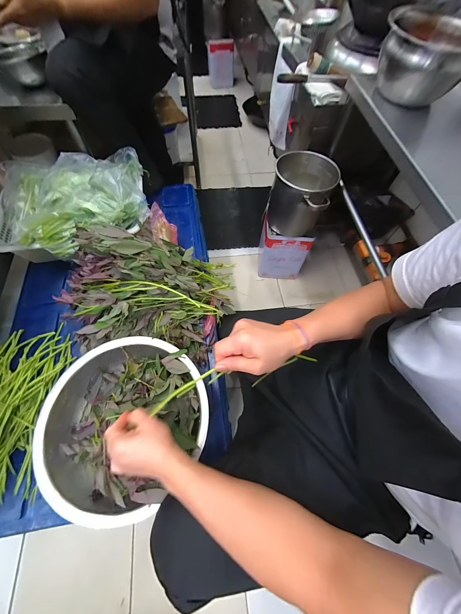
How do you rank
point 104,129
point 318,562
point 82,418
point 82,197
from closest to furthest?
point 318,562, point 82,418, point 82,197, point 104,129

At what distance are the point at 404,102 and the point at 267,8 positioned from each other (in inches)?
48.58

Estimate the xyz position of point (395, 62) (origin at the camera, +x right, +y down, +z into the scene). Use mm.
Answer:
(505, -750, 717)

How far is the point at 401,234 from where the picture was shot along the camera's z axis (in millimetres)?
1136

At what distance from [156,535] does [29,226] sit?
78.9 cm

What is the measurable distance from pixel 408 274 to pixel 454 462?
230mm

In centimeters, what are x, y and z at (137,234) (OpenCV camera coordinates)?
(-28.6, -22.4, 71.8)

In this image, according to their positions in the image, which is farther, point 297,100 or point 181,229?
point 297,100

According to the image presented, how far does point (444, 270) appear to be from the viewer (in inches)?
10.71

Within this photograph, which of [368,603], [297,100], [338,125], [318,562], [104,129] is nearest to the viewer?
[368,603]

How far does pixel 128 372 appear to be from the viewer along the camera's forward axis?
595mm

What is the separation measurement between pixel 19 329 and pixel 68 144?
871mm

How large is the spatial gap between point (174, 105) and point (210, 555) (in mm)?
1982

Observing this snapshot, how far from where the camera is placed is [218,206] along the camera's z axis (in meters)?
1.67

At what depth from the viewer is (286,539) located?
0.28m

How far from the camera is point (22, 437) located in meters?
0.55

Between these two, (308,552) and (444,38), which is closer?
(308,552)

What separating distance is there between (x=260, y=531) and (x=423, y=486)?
19.7 cm

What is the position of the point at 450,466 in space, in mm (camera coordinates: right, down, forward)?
(196, 142, 208)

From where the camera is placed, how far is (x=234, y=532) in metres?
0.30

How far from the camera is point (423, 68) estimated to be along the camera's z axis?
26.31 inches

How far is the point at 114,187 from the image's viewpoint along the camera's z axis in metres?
0.67

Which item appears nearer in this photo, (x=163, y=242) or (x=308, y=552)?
(x=308, y=552)
